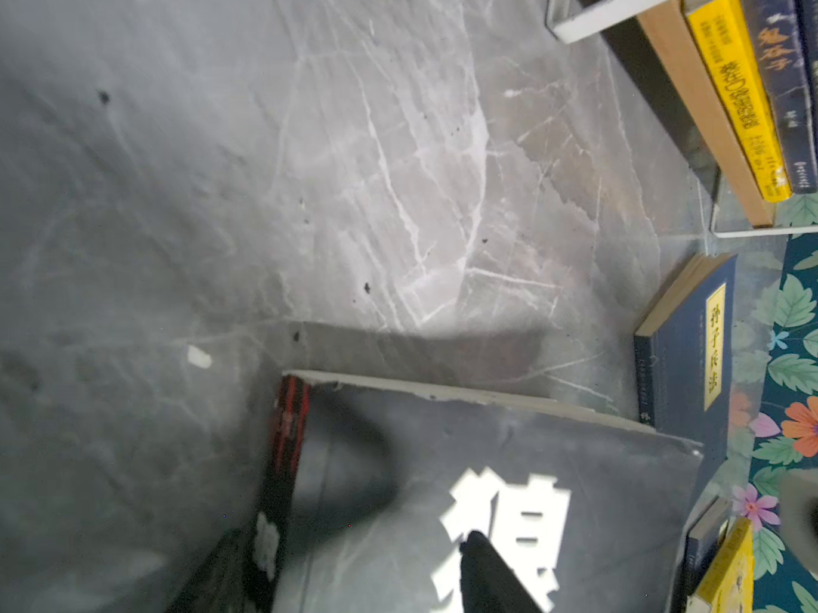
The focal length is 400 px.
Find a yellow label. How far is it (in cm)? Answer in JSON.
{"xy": [713, 324], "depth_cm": 30.4}
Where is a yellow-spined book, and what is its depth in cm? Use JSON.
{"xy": [713, 11], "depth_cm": 13.9}
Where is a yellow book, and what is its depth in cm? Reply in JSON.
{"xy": [721, 599], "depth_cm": 39.6}
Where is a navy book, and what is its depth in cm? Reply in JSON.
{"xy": [796, 145], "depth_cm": 21.1}
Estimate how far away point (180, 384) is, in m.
0.086
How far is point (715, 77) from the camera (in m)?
0.168
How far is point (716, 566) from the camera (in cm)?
40.2
